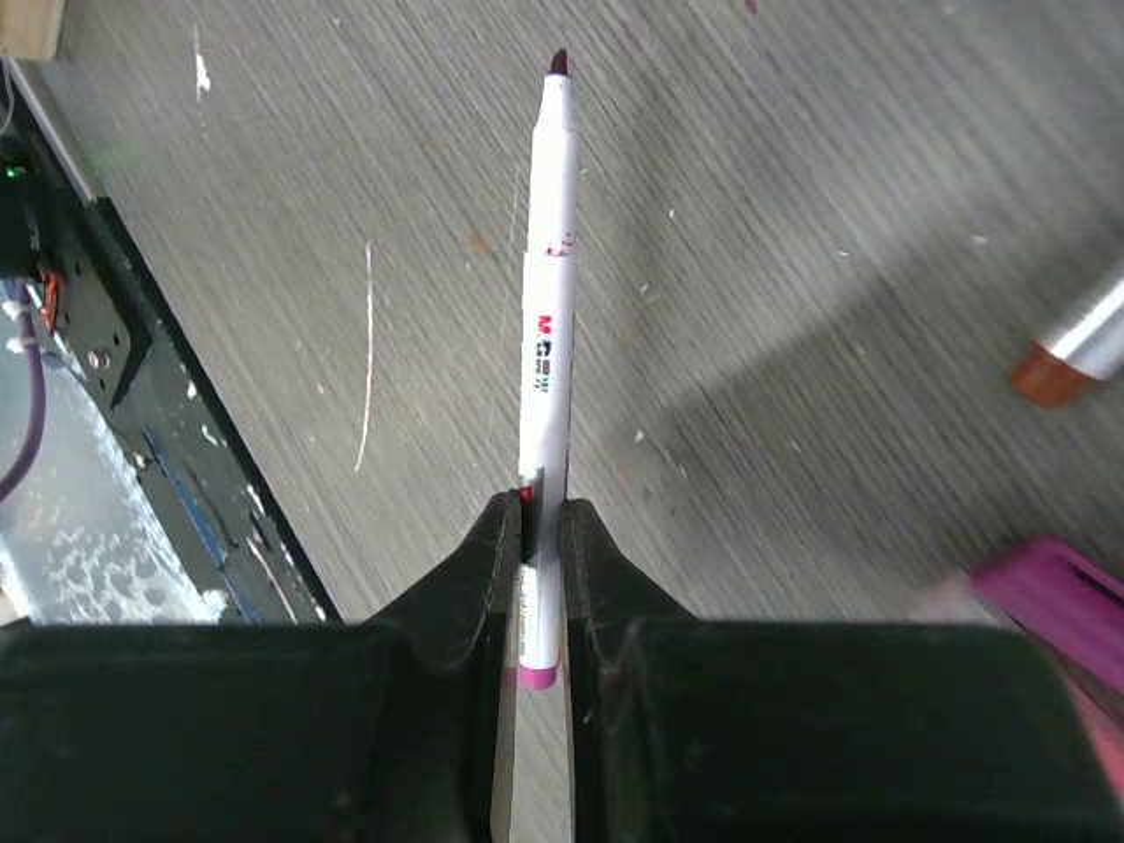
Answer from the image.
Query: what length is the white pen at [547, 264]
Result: 12.9 cm
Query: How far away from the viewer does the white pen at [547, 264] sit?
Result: 12.5 cm
